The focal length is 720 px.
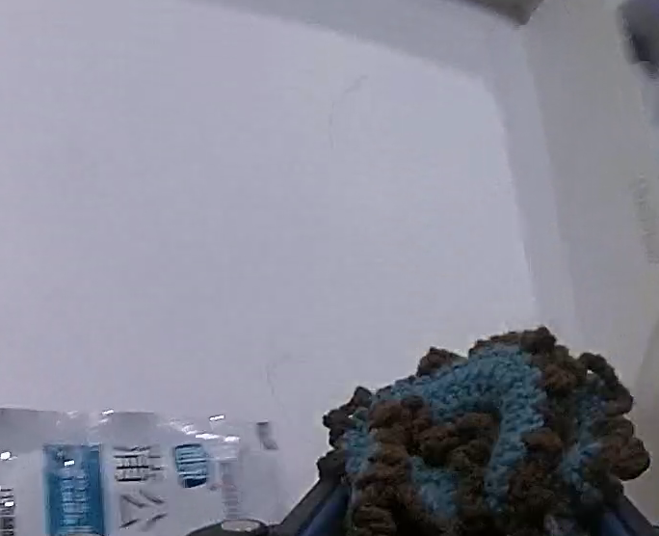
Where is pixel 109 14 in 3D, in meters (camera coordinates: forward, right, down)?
(0.224, -0.076, -0.084)

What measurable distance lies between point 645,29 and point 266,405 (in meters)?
0.30

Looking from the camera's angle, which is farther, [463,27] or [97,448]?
[463,27]

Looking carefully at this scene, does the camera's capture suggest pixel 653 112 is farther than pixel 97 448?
Yes

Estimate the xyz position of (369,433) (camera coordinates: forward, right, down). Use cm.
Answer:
(13.8, 0.7, 3.2)

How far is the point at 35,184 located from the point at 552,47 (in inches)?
8.80

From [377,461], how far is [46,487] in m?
0.09

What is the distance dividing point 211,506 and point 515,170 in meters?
0.18

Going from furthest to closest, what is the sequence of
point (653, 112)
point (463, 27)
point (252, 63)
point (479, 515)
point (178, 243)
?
point (653, 112) > point (463, 27) > point (252, 63) > point (178, 243) > point (479, 515)

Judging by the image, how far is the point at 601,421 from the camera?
133 millimetres

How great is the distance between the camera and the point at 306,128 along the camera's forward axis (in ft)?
0.79

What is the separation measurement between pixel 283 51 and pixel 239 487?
0.492 feet

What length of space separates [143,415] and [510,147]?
0.594 feet

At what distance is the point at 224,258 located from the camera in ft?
0.69

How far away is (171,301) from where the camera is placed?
0.656 ft

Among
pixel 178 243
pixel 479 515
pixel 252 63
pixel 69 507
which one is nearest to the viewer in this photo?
pixel 479 515

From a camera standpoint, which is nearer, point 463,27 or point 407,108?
point 407,108

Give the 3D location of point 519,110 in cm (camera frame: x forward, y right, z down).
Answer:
(29.5, 7.9, -6.8)

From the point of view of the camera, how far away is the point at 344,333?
0.22 metres

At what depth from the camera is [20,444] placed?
0.16 meters

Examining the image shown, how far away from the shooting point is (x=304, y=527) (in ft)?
0.36

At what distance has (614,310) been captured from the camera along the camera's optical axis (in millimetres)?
252

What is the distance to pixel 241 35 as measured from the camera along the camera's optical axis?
24.4 cm
